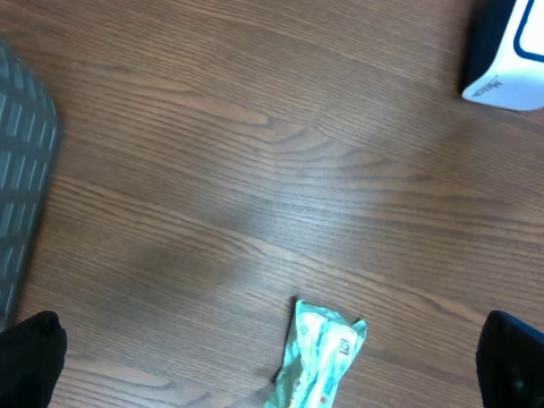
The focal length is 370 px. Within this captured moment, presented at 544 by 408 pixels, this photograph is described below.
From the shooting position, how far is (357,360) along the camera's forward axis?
0.386 metres

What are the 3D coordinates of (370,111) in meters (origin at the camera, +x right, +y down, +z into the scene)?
(0.102, -0.097, 0.395)

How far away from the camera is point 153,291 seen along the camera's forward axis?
360 mm

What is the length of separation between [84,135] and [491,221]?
0.436m

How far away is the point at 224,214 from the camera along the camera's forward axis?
0.371 meters

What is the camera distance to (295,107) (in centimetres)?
38.4

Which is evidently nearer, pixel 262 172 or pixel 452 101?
pixel 262 172

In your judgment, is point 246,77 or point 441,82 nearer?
point 246,77

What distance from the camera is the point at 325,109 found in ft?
1.276

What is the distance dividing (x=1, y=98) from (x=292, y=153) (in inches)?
9.91

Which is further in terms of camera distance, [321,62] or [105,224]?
[321,62]

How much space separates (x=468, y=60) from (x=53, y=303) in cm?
49.8

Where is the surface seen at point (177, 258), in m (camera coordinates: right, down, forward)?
(-0.096, 0.055, 0.364)

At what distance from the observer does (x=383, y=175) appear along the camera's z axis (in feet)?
1.298

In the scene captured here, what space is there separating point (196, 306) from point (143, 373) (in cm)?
8.4

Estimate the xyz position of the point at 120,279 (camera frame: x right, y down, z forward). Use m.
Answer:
(-0.151, 0.075, 0.356)

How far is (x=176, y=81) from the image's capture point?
1.208 ft

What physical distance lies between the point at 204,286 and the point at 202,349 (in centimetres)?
6.4

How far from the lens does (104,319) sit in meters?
0.353

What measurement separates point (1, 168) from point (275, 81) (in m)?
0.259

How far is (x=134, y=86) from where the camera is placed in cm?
36.2
